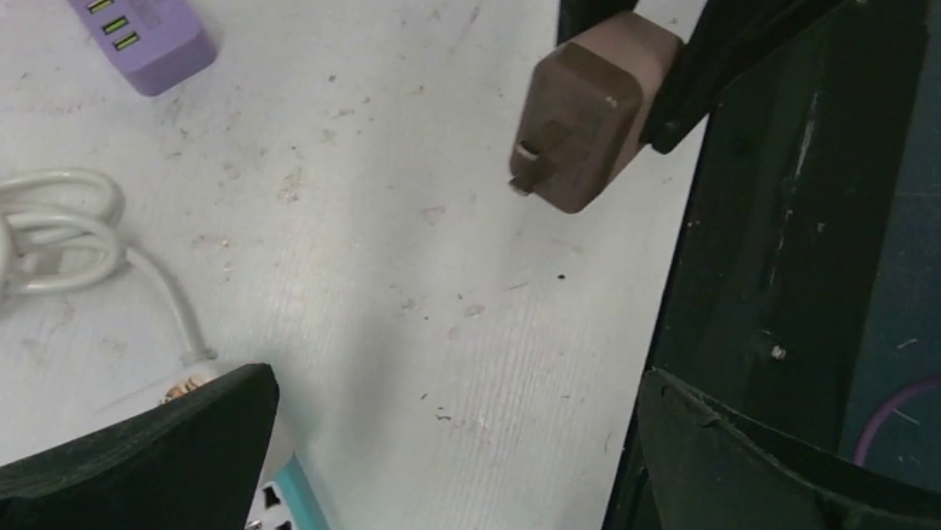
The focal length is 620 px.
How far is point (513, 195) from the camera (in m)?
0.359
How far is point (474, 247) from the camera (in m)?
0.354
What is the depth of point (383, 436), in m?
0.343
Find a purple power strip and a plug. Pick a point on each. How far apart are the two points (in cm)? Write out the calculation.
Purple power strip: at (131, 6), depth ≈ 30.1 cm
Plug: at (598, 77), depth ≈ 15.2 cm
Gap across the image ≈ 22.2 cm
Depth gap = 30.1 - 15.2 = 14.9 cm
Total distance = √(gap across the image² + depth gap²) = √(22.2² + 14.9²) = 26.7 cm
